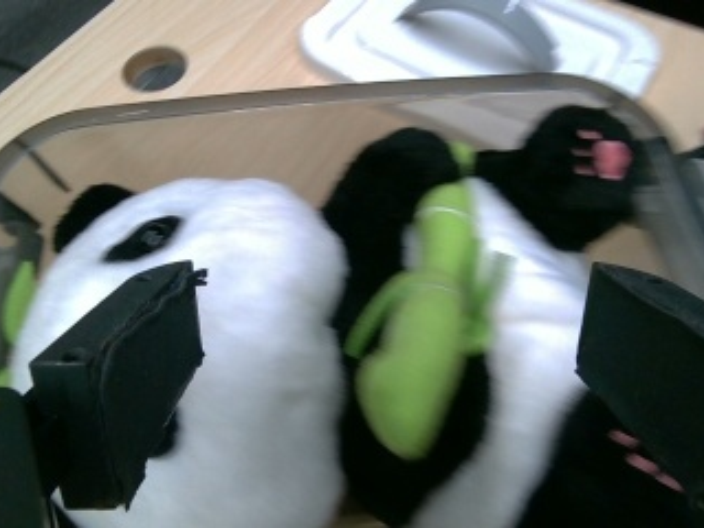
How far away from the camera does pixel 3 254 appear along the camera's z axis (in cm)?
15.9

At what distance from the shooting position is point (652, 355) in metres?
0.08

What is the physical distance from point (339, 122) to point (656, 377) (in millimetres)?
140

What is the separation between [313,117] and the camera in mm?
180

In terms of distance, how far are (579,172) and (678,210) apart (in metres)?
0.03

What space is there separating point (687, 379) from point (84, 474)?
86mm

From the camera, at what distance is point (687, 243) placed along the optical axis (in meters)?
0.15

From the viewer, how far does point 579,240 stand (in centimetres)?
17.5

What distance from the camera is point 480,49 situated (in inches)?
14.30

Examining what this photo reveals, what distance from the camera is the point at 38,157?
168mm

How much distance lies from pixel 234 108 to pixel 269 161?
1.05 inches

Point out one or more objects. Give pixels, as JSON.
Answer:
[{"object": "black-and-white panda plush", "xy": [245, 364]}, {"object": "green stuffed stalk", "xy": [425, 331]}]

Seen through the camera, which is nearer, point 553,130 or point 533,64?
point 553,130

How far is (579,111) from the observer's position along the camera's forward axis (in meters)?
0.17

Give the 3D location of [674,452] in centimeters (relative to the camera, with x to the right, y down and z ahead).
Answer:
(4.8, 2.8, 7.1)

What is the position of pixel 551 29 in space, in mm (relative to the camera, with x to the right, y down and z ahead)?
(159, -187, 380)

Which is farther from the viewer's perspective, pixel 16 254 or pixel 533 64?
pixel 533 64

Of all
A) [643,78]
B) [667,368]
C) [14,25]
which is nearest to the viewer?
[667,368]
